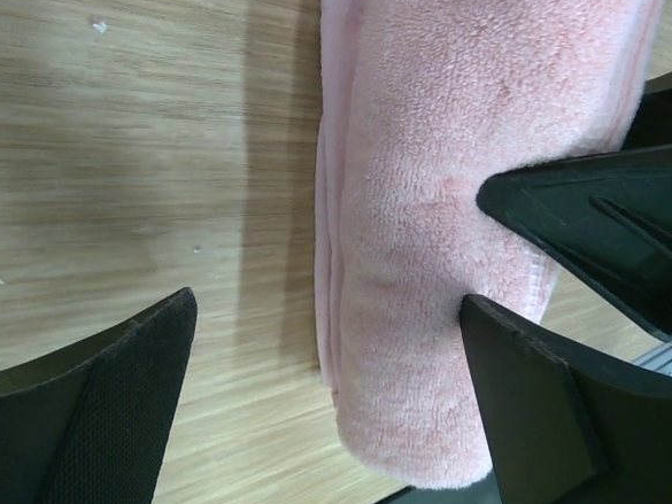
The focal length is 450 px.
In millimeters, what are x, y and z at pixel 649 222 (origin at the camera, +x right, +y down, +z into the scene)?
(99, -9, 139)

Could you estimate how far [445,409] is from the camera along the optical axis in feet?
0.524

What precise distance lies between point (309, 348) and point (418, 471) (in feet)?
0.246

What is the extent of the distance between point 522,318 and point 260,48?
121 millimetres

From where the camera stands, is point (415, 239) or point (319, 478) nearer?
point (415, 239)

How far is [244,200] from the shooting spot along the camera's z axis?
0.171m

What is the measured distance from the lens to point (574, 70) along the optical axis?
0.408ft

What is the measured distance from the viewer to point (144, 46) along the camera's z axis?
0.134m

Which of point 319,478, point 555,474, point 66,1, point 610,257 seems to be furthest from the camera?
point 319,478

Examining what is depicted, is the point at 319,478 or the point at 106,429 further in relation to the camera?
the point at 319,478

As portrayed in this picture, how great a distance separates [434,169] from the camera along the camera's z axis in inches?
5.56

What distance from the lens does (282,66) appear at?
0.527ft

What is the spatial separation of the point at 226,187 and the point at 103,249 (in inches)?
1.81

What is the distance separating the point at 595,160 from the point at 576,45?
34mm

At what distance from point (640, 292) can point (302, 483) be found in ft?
0.644

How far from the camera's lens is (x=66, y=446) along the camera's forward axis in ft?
0.256

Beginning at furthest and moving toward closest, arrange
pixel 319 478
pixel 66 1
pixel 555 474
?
pixel 319 478
pixel 66 1
pixel 555 474

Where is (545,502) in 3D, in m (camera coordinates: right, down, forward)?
(0.044, 0.052, 0.093)

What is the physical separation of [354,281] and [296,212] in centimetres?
4.1

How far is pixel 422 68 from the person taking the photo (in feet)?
0.436

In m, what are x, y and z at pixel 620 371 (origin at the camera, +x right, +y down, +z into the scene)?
(0.053, 0.022, 0.083)

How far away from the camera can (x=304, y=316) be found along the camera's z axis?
209mm
